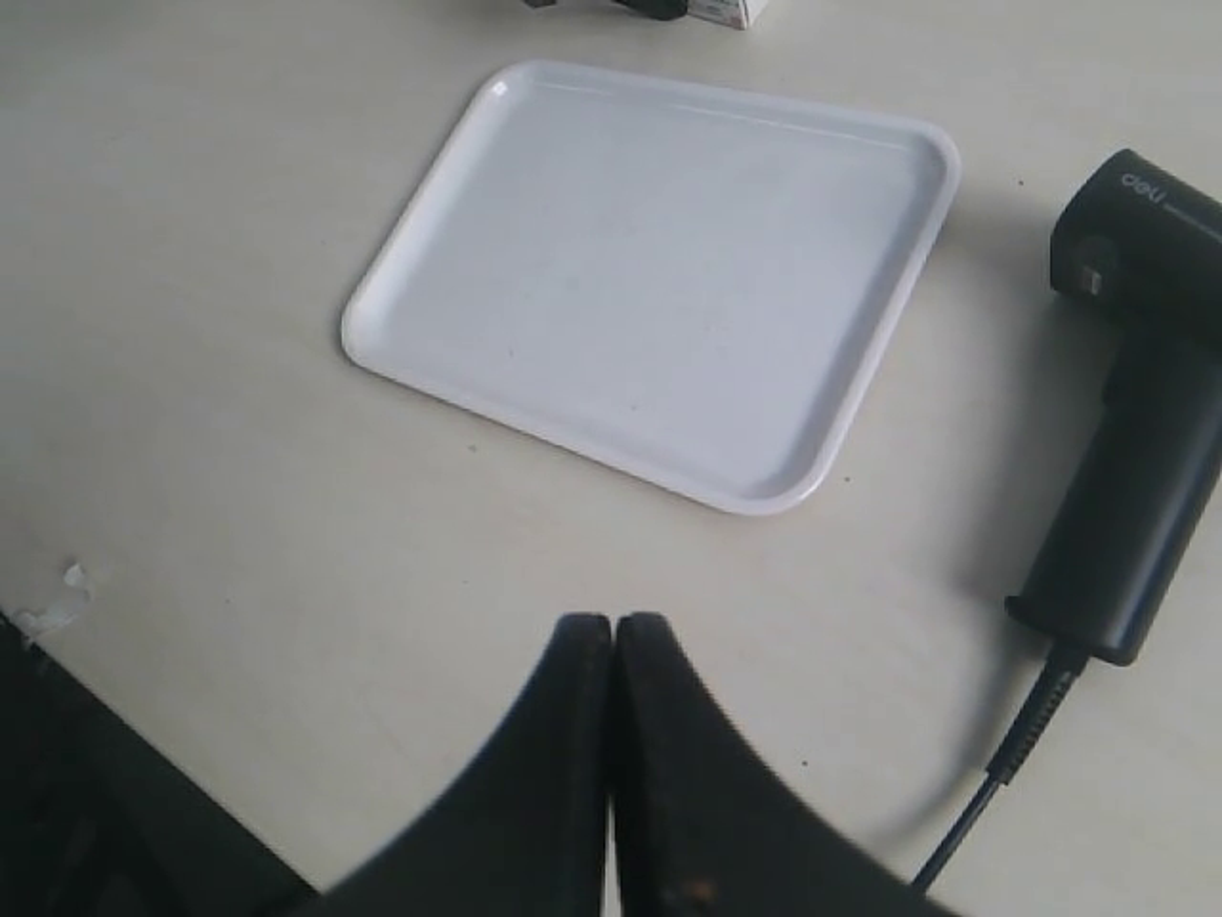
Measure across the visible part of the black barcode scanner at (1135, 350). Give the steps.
Physical size ≈ 15.8 cm
Edges: (1099, 656), (1158, 168)
Size in the image = √((1158 - 1099)² + (656 - 168)²) = 492 px
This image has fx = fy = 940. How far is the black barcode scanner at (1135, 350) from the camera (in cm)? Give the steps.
Depth = focal length × physical size / size in the image = 940 × 15.8 / 492 = 30.2 cm
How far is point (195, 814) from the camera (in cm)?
40.8
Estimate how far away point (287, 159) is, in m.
0.557
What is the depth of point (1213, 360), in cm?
30.0
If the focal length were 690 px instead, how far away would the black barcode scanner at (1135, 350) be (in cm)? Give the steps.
Depth = focal length × physical size / size in the image = 690 × 15.8 / 492 = 22.2 cm
